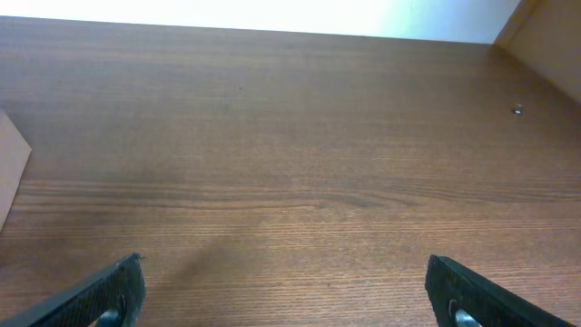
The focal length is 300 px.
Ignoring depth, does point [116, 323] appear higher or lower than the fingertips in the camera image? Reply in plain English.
Point [116, 323] is lower in the camera image.
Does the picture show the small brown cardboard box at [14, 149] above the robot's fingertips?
Yes.
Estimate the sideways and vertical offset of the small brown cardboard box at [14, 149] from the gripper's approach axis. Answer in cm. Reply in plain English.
Aligning the claw with the small brown cardboard box at [14, 149] in gripper coordinates takes 25.4 centimeters to the left and 3.0 centimeters down.
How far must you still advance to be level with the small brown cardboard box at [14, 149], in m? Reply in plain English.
Along the tool axis, the small brown cardboard box at [14, 149] sits beyond the tool tip by 0.177 meters.
